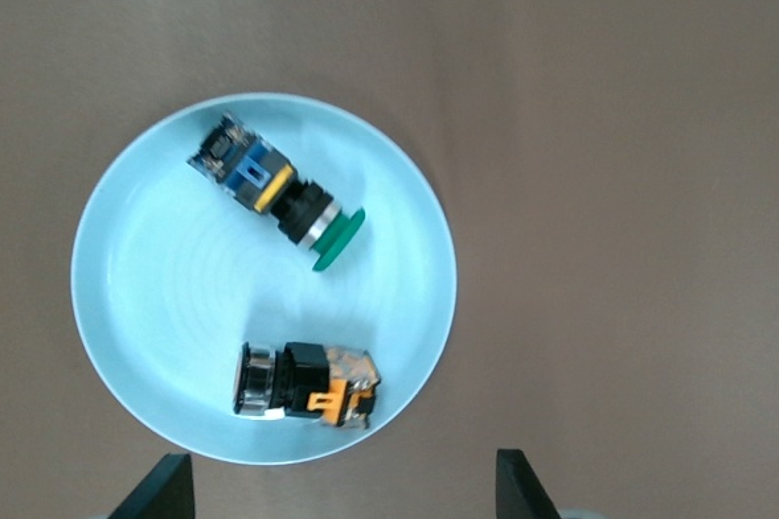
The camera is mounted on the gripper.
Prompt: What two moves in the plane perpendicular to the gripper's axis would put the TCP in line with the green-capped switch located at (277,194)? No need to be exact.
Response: The alignment correction needed for the green-capped switch located at (277,194) in the end effector's frame is 3 centimetres left and 9 centimetres up.

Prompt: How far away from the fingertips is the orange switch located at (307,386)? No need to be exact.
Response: The fingertips are 8 centimetres from the orange switch located at (307,386).

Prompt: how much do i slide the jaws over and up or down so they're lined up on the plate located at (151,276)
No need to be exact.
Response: Shift 11 centimetres left and 5 centimetres up.

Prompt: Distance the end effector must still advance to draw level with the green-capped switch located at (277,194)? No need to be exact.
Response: About 7 centimetres along the axis.

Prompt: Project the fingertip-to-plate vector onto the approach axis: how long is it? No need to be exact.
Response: Estimated 10 centimetres.

